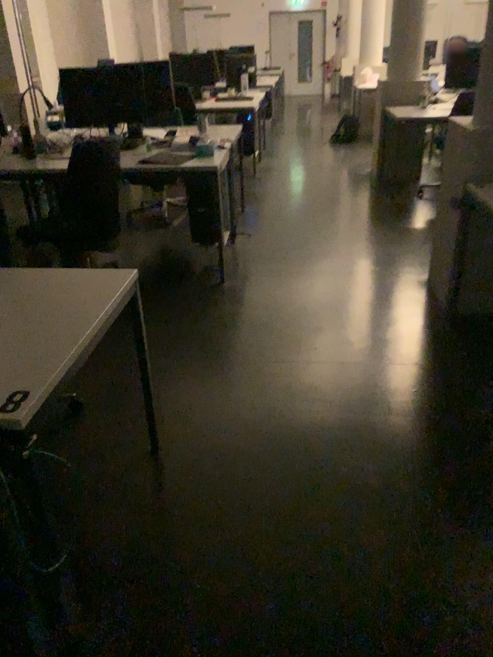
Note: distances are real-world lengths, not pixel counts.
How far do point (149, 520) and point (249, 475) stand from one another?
381mm

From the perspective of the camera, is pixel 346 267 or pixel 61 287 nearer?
pixel 61 287

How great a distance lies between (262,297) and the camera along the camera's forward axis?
3.27m

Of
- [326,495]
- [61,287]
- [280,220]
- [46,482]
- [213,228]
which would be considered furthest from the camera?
[280,220]

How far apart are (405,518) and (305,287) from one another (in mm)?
1834

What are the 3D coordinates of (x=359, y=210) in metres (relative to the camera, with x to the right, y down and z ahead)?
(0.98, -0.96, 4.73)

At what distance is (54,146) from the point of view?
12.4 ft

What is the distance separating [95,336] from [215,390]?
1105mm

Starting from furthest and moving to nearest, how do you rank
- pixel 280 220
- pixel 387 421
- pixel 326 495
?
pixel 280 220
pixel 387 421
pixel 326 495

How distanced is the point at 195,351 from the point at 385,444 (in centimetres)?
108

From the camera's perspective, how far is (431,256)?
3.72 m

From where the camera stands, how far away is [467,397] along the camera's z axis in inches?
90.9

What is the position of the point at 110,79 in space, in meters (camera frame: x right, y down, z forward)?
(-0.91, -1.63, 3.69)

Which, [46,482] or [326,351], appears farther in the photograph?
[326,351]

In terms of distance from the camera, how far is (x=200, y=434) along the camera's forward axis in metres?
2.17

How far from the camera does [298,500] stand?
184 centimetres

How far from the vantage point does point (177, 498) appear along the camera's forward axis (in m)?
1.87

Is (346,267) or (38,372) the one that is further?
(346,267)

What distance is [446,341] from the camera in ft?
8.91

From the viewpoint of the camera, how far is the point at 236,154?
3.92m

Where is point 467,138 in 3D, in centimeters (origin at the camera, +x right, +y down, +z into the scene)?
(110, -90, 270)

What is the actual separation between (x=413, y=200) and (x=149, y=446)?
3591mm

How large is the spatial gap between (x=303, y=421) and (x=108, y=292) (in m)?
1.00
